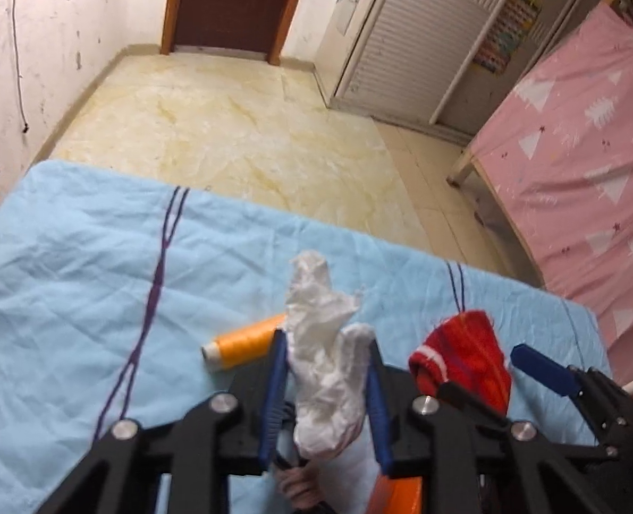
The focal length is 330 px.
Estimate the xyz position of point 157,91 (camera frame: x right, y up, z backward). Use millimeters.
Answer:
(-920, 962, -1561)

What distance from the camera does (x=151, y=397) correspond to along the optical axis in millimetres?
129

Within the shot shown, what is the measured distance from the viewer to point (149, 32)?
67.64 inches

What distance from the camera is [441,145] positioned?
215.2 cm

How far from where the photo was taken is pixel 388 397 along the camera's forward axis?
80 mm

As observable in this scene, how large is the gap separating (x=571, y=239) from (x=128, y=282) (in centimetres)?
153.2

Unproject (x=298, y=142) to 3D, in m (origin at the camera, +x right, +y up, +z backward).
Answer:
(-0.091, 0.589, -1.607)

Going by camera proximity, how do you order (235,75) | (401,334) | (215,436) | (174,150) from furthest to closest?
(235,75) > (174,150) > (401,334) > (215,436)

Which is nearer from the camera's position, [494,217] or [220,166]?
[220,166]

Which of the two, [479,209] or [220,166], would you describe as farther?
[479,209]

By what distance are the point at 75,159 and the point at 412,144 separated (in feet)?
6.314

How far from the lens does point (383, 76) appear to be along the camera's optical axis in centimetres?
179.1

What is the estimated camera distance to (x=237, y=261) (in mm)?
188

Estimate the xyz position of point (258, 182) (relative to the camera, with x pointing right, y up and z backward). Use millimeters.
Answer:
(-247, 316, -1349)

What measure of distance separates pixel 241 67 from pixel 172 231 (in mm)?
2271

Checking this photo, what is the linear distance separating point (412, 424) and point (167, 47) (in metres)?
2.607

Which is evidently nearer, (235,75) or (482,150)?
(482,150)

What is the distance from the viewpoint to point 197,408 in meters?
0.072

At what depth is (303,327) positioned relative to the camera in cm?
10.9

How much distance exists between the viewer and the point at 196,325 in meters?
0.158

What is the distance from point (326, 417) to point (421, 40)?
6.895 feet

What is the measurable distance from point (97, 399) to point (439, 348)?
18.3 cm

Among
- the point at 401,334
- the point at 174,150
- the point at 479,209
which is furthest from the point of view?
the point at 479,209
